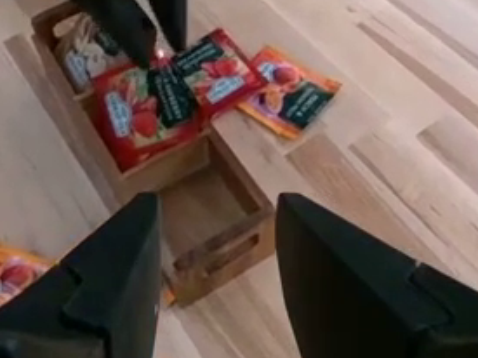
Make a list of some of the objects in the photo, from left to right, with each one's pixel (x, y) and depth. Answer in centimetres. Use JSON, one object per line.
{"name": "red snack packet", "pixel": [143, 115], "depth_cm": 40.8}
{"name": "wooden box", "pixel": [216, 223], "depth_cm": 39.6}
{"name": "red snack packet", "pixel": [219, 77], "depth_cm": 46.8}
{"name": "orange snack packet", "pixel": [294, 96], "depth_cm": 45.3}

